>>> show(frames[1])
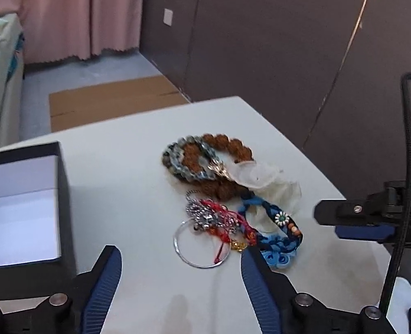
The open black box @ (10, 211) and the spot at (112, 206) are 11 cm apart.
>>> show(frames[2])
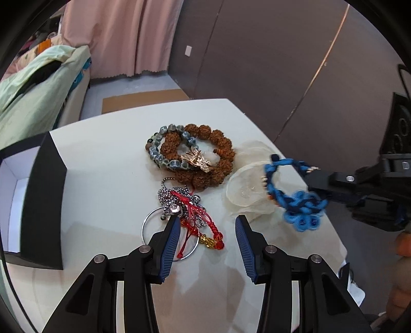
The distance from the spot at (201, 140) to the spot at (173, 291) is 18 cm.
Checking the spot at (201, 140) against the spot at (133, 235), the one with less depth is the spot at (133, 235).
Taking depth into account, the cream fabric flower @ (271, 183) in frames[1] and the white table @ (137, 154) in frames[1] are 15 cm apart.
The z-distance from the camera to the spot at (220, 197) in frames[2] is 16 cm.
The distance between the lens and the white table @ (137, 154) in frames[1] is 28 cm.
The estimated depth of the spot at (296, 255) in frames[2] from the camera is 14 cm.
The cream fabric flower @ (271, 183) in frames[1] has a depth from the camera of 24 cm.
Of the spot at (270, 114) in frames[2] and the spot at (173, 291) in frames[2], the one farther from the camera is the spot at (270, 114) in frames[2].
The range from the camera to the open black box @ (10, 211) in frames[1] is 19 cm.
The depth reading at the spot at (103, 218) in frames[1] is 21 cm.
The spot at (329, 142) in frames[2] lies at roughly 41 cm from the camera.
